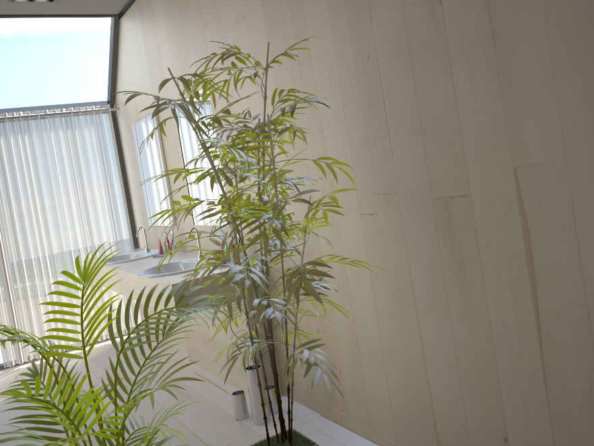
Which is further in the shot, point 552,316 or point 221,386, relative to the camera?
point 221,386

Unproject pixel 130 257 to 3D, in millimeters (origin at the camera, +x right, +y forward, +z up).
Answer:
(-1374, 4986, -283)

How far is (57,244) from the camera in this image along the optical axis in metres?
5.21

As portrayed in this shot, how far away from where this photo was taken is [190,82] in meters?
2.01

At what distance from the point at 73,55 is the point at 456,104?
1456cm

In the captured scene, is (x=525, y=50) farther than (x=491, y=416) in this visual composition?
No

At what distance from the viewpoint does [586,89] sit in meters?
1.51

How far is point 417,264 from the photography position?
223 cm

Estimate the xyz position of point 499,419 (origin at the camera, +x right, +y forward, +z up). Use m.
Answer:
(0.68, 2.02, -0.66)

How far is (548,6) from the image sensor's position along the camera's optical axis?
156cm

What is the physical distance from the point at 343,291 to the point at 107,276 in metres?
2.39

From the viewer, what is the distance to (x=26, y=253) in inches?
200

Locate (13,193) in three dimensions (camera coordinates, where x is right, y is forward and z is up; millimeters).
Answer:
(-2369, 5052, 249)

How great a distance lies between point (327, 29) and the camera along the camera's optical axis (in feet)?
8.00

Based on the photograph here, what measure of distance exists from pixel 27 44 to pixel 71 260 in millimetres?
11133

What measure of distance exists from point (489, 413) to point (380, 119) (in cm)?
111

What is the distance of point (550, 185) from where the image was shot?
1.66 m

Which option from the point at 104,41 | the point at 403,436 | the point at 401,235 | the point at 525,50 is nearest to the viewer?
the point at 525,50

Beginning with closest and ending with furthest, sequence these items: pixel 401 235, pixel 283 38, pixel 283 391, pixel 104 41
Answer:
pixel 401 235, pixel 283 38, pixel 283 391, pixel 104 41

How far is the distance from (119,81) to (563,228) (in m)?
4.45

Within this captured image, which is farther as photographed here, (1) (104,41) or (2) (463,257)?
(1) (104,41)

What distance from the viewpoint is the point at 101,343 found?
5.44 metres

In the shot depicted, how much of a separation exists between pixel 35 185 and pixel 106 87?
34.5 feet
